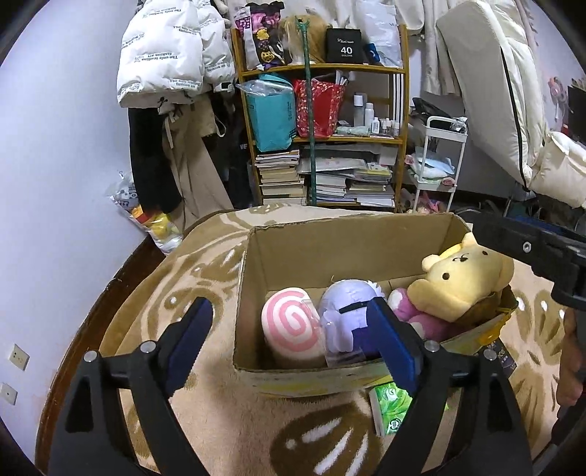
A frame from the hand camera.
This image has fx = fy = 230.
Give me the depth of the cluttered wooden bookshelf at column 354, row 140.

88 cm.

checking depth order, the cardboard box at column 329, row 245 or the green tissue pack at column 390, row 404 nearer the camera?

The green tissue pack.

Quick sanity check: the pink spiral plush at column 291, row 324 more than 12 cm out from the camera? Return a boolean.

True

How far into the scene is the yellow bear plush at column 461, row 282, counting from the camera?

14 cm.

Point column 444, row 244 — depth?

25 cm.

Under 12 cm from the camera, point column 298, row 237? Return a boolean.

False

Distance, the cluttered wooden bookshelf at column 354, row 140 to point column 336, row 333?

89 cm.

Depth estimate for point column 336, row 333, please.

18 cm.

